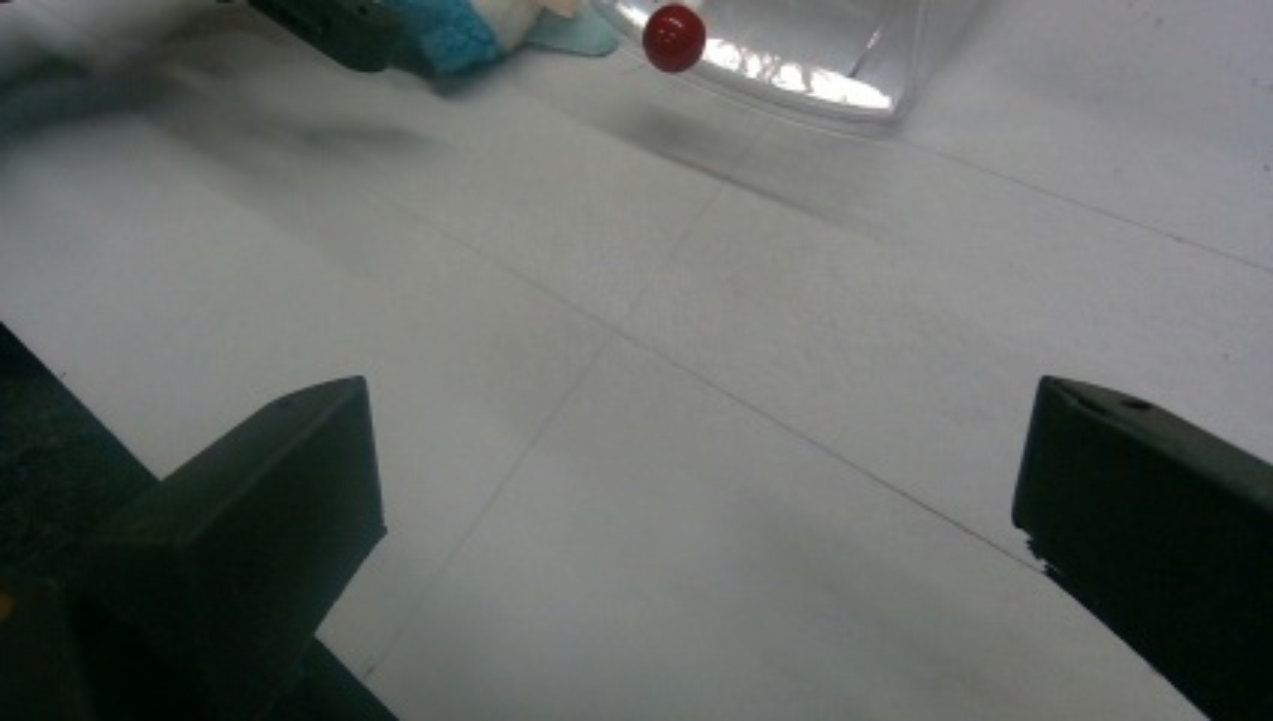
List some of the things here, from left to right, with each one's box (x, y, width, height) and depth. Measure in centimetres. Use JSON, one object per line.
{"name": "clear plastic container", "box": [594, 0, 337, 120], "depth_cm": 20.8}
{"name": "red ball", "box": [643, 3, 63, 69], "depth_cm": 17.5}

